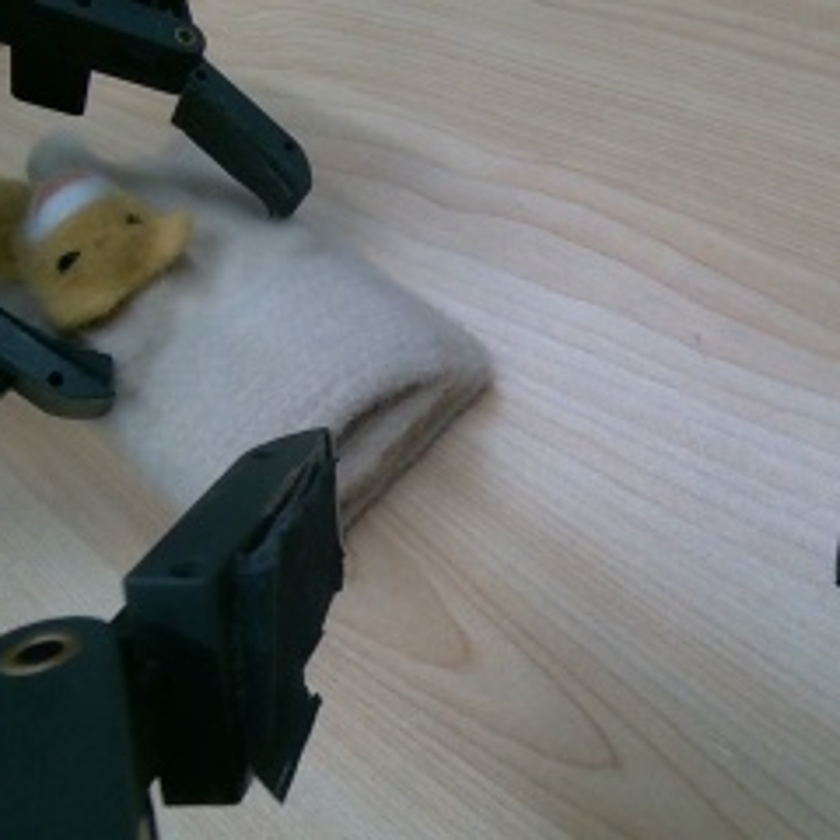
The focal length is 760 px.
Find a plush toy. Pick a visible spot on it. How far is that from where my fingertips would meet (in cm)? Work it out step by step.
Where the fingertips would meet: at (583, 464), depth: about 11.2 cm
Plush toy: at (68, 236), depth: about 17.7 cm
Ahead = object depth - fingertip depth = 17.7 - 11.2 = 6.5 cm
Right of the fingertips: about -11.6 cm
Down from the fingertips: about -5.0 cm
Total distance = sqrt(ahead^2 + right^2 + down^2) = sqrt(6.5^2 + (-11.6)^2 + (-5.0)^2) = 14.2 cm
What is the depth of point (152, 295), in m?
0.188
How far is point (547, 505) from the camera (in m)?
0.191
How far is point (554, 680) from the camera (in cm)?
16.9
